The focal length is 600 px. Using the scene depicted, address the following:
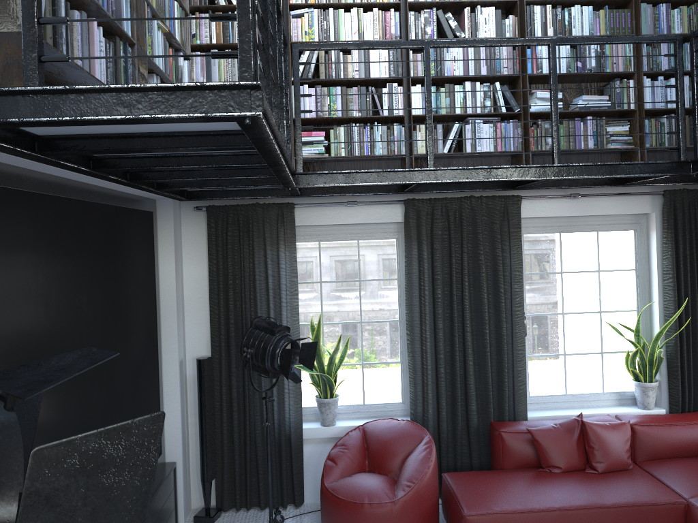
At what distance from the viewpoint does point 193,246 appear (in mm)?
4767

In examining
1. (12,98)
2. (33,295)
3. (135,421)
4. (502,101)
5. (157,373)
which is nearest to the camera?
(135,421)

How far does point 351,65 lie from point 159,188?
1.73 m

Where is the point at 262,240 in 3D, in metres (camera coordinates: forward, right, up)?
(4.67, -0.67, -0.02)

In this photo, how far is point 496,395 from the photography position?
477cm

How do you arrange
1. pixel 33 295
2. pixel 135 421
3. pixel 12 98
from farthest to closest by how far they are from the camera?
pixel 33 295 → pixel 12 98 → pixel 135 421

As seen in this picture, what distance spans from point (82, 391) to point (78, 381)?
0.24ft

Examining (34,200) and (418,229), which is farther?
(418,229)

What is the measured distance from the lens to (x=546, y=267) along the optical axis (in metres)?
5.04

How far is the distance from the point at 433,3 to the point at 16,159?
3.35m

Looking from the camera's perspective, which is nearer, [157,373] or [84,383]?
[84,383]

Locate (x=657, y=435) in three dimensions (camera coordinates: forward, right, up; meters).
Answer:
(4.51, 2.30, -1.48)

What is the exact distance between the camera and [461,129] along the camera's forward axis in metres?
4.66

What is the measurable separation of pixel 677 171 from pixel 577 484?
220 centimetres

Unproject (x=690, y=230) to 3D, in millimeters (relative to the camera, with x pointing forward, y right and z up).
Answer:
(4847, 2743, 55)

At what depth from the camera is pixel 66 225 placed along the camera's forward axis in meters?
2.89

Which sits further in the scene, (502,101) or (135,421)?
(502,101)

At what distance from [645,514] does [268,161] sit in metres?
3.29

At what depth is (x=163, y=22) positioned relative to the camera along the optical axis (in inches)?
127

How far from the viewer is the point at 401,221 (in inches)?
191

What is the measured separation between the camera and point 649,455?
450 cm

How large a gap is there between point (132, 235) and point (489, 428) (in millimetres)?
3046

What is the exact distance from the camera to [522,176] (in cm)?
395
